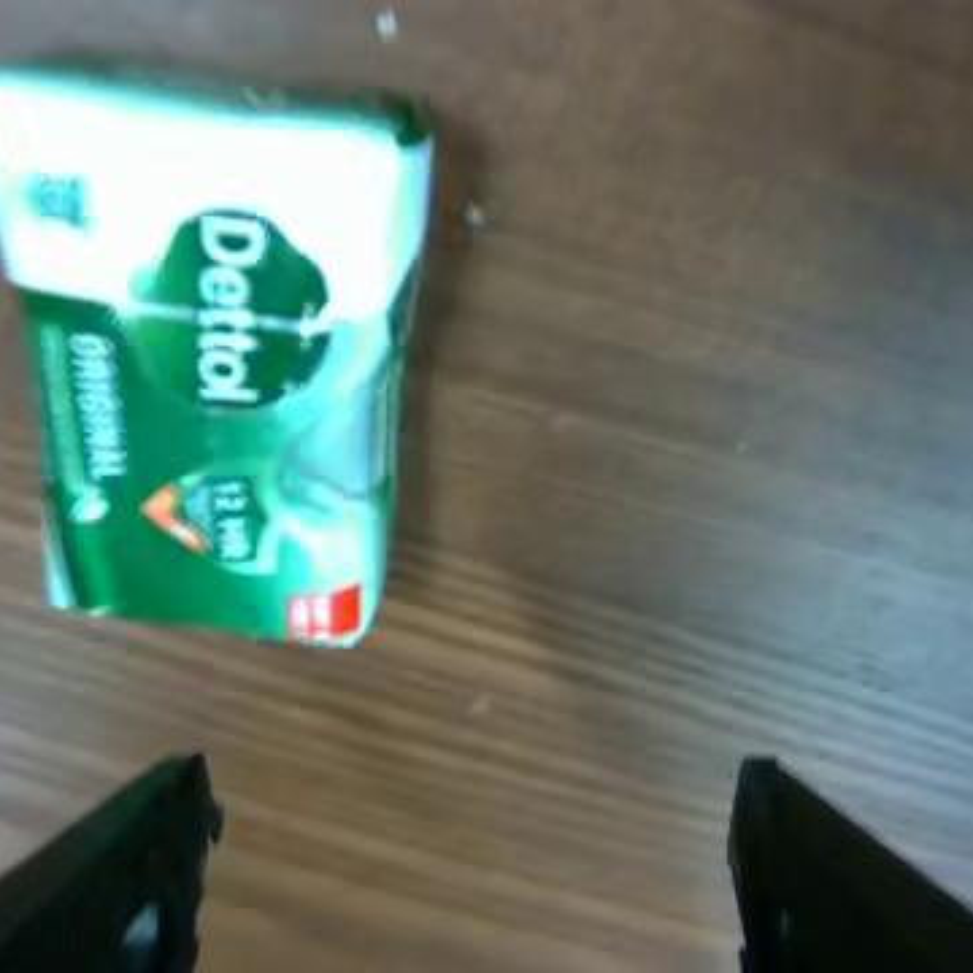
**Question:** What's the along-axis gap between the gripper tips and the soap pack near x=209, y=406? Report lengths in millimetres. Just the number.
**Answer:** 42

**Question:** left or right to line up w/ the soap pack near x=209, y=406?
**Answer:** left

